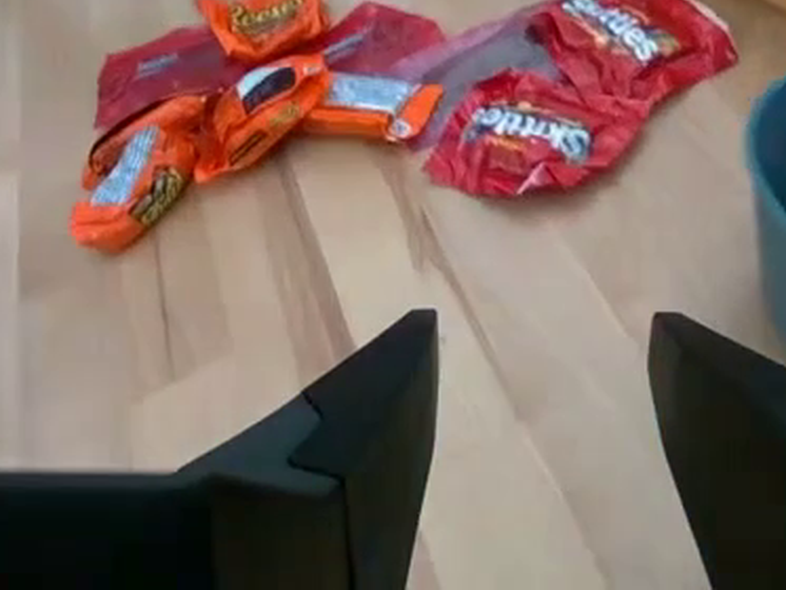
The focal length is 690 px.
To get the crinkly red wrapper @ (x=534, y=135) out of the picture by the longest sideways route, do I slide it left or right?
Left.
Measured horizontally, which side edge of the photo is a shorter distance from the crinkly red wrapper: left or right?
Right.
